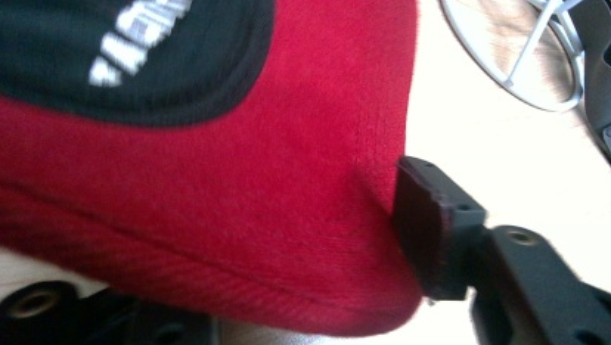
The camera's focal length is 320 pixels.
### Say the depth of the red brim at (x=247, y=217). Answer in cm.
Somewhere near 8.5 cm.

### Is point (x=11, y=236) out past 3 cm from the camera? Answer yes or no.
yes

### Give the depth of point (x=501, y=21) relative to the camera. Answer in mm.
I'd estimate 235 mm.

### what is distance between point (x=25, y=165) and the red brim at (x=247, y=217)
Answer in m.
About 0.050 m.

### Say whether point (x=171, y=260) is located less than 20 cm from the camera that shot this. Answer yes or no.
yes

